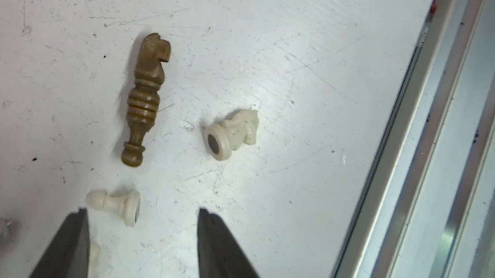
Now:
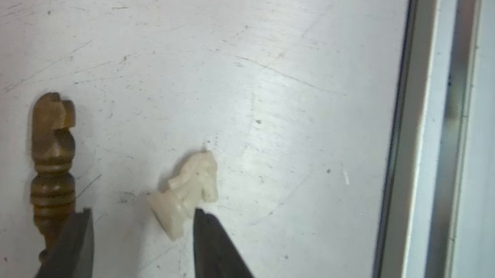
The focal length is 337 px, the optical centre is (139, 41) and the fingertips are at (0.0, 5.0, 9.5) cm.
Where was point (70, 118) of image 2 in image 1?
[168, 55]
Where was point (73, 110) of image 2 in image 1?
[170, 51]
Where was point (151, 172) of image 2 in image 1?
[209, 113]
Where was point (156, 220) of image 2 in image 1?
[207, 146]
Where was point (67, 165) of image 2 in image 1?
[159, 86]
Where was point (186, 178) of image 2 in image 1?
[237, 122]
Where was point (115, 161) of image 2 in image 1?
[186, 98]
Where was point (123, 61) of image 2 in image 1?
[207, 30]
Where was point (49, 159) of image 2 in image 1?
[150, 77]
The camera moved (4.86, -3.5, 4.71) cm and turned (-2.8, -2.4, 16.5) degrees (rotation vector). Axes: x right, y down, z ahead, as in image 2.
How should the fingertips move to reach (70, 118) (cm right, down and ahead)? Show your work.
Match in image 1: (168, 55)
Lens distortion: small
With the camera's turn undone = (168, 55) rotated by (2.8, 2.4, -16.5) degrees = (183, 28)
Shift in x = 183 - 70 = 113 px
Pixels from centre = 183 - 139 = 44 px
Depth = (focal length × move right - pixels from centre × move ahead) / shift = (337 × 4.86 - 44 × 4.71) / 113 = (1637.82 - 207.24) / 113 = 1430.58 / 113 = 12.7 cm
Right of the camera ≈ -2.6 cm
Down from the camera ≈ 2.7 cm
From the fingertips = (right, down, depth) - fingertips = (-2.6, 2.7, 12.7) - (0.0, 5.0, 9.5) = (-2.6, -2.3, 3.2) cm
Between the fingers? no
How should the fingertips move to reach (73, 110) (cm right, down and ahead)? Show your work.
Match in image 1: (170, 51)
Lens distortion: small
With the camera's turn undone = (170, 51) rotated by (2.8, 2.4, -16.5) degrees = (183, 23)
Shift in x = 183 - 73 = 110 px
Pixels from centre = 183 - 139 = 44 px
Depth = (focal length × move right - pixels from centre × move ahead) / shift = (337 × 4.86 - 44 × 4.71) / 110 = (1637.82 - 207.24) / 110 = 1430.58 / 110 = 13.0 cm
Right of the camera ≈ -2.5 cm
Down from the camera ≈ 2.5 cm
From the fingertips = (right, down, depth) - fingertips = (-2.5, 2.5, 13.0) - (0.0, 5.0, 9.5) = (-2.5, -2.5, 3.5) cm
Between the fingers? no
